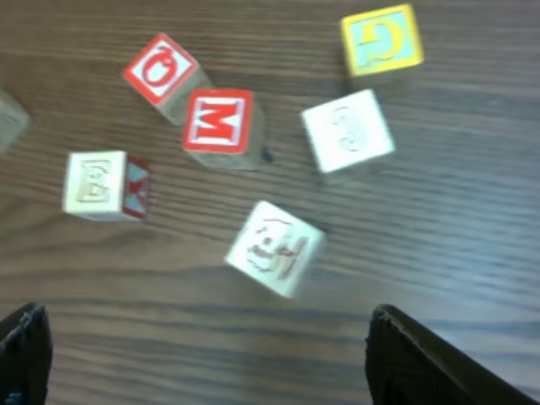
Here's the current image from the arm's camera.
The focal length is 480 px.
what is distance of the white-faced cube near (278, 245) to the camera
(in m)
0.19 m
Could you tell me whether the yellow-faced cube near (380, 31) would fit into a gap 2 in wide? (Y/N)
Y
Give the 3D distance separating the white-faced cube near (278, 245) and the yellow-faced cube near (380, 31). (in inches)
4 in
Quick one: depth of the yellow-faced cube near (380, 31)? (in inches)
8 in
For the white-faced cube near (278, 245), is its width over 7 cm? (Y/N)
N
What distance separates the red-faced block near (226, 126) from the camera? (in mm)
216 mm
